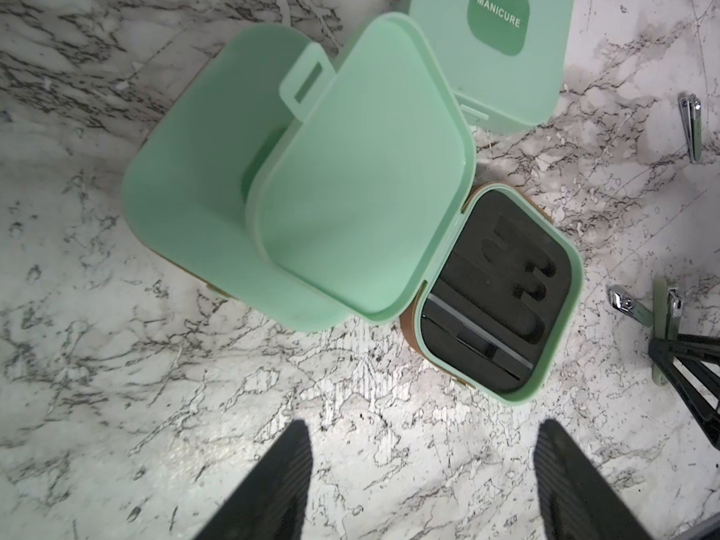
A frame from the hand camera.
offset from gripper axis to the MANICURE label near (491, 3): 4.2 cm right; 9.3 cm up.
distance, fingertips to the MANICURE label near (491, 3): 20.3 cm.
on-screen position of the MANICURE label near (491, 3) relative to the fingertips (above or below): Above.
